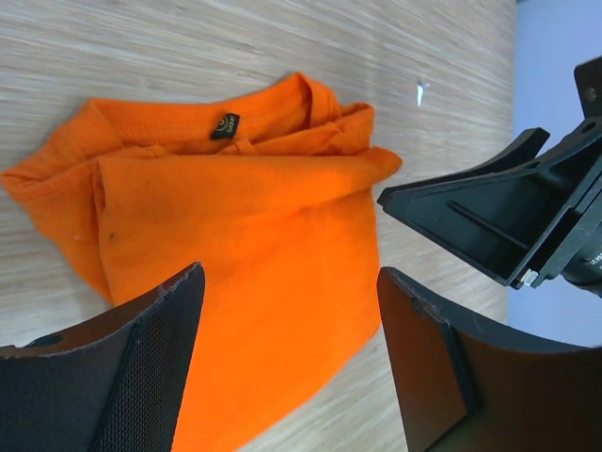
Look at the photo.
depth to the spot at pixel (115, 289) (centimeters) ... 17.1
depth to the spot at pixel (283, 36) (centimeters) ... 26.7
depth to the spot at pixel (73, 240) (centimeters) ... 16.3
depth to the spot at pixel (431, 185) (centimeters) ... 21.7
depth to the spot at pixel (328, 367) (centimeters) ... 27.2
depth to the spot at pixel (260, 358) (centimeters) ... 23.1
